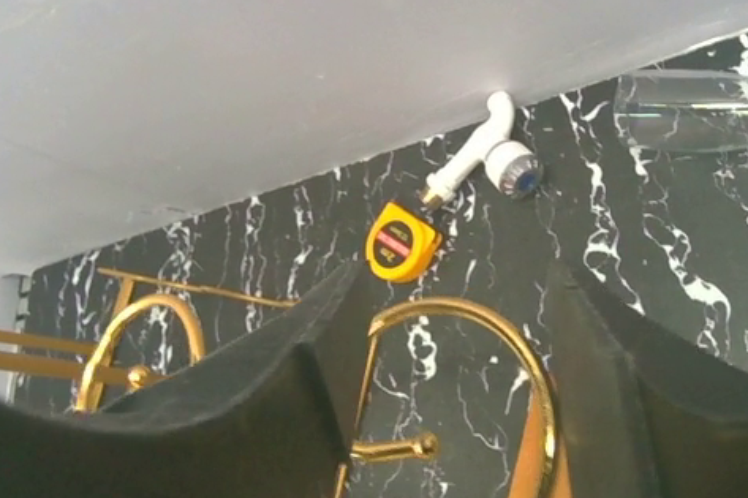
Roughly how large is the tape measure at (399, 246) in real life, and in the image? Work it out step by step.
Actual span ≈ 5.8 cm
Edge pixels: (382, 277), (418, 215)
Span in pixels = √((418 − 382)² + (277 − 215)²) = 72 px
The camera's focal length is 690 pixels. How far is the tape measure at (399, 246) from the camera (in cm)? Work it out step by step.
Depth = focal length × actual span / span in pixels = 690 × 5.8 / 72 = 55.6 cm
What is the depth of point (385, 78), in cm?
52.5
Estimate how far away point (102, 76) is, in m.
0.490
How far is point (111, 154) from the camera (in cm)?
59.2
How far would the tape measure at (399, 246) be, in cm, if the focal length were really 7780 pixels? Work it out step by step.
Depth = focal length × actual span / span in pixels = 7780 × 5.8 / 72 = 626.7 cm
